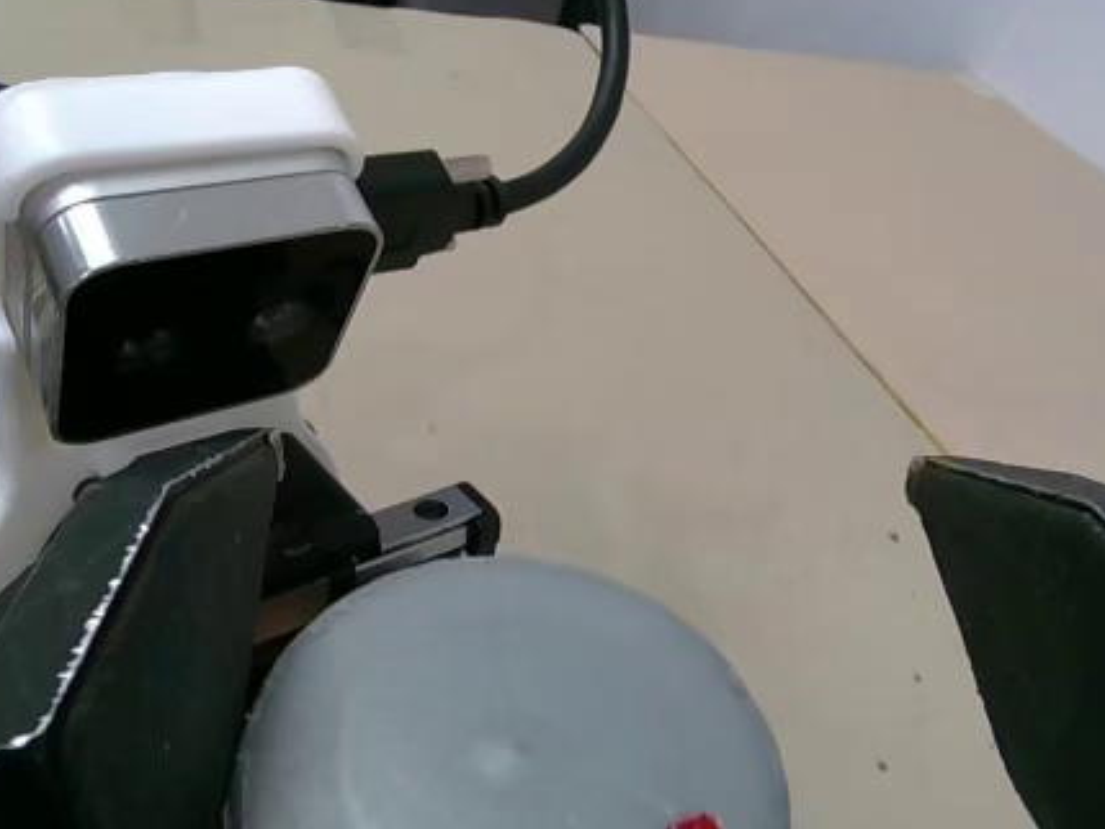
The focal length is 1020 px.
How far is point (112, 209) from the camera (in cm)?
11.4
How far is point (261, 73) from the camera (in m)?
0.130
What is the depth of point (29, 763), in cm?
5.6
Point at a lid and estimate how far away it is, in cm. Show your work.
Pixel: (513, 724)
Opposite edges: (252, 720), (780, 769)
Size in the image = sqrt((780 - 252)**2 + (769 - 720)**2) = 530 px
Actual size ~ 4.7 cm
Distance = focal length * actual size / size in the image = 1020 * 4.7 / 530 = 9.0 cm
